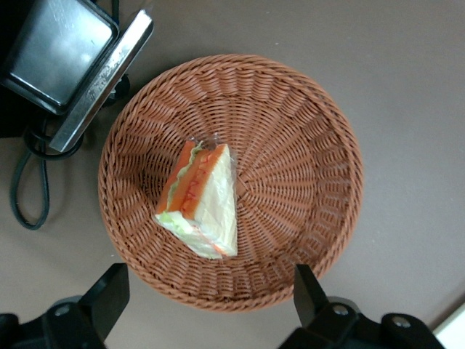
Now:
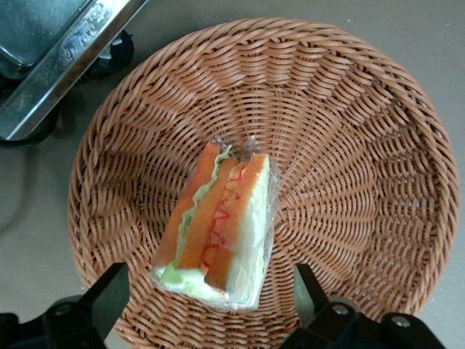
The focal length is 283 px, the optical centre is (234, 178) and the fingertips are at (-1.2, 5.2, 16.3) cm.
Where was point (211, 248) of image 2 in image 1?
[187, 201]
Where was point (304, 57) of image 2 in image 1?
[242, 76]
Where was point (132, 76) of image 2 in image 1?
[131, 103]
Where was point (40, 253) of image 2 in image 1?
[80, 233]
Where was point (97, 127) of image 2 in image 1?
[112, 138]
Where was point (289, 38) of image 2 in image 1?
[228, 66]
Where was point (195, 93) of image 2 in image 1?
[174, 108]
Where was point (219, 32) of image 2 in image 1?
[182, 69]
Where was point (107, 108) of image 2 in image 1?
[117, 125]
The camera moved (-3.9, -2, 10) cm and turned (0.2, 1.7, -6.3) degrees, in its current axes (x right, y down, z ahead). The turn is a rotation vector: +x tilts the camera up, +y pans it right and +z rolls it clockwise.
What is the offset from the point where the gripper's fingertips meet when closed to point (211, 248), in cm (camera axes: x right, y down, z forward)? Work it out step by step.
Match in image 1: (187, 201)
Lens distortion: small
With the camera's turn undone = (187, 201) rotated by (-0.2, -1.7, 6.3) degrees = (176, 196)
Parallax in y = 196 - 248 = -52 px
Pixels from centre = 196 - 178 = 18 px
Depth = (focal length × move down - pixels from centre × move ahead) / parallax = (283 × (-2) - 18 × 10) / (-52) = (-566 - 180) / (-52) = -746 / (-52) = 14.3 cm
Right of the camera = (x - centre x) × depth / focal length = (211 - 234) × 14.3 / 283 = -1.2 cm
Down from the camera = (y - centre y) × depth / focal length = (248 - 178) × 14.3 / 283 = 3.5 cm
From the fingertips = (right, down, depth) - fingertips = (-1.2, 3.5, 14.3) - (-1.2, 5.2, 16.3) = (0.0, -1.7, -2.0) cm
Between the fingers? no
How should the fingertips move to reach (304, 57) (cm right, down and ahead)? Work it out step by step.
Match in image 1: (242, 76)
Lens distortion: small
With the camera's turn undone = (242, 76) rotated by (-0.2, -1.7, 6.3) degrees = (245, 78)
Parallax in x = 245 - 304 = -59 px
Pixels from centre = 245 - 234 = 11 px
Depth = (focal length × move right - pixels from centre × move ahead) / parallax = (283 × (-3.9) - 11 × 10) / (-59) = (-1103.7 - 110) / (-59) = -1213.7 / (-59) = 20.6 cm
Right of the camera = (x - centre x) × depth / focal length = (304 - 234) × 20.6 / 283 = 5.1 cm
Down from the camera = (y - centre y) × depth / focal length = (57 - 178) × 20.6 / 283 = -8.8 cm
From the fingertips = (right, down, depth) - fingertips = (5.1, -8.8, 20.6) - (-1.2, 5.2, 16.3) = (6.3, -14.0, 4.3) cm
Between the fingers? no
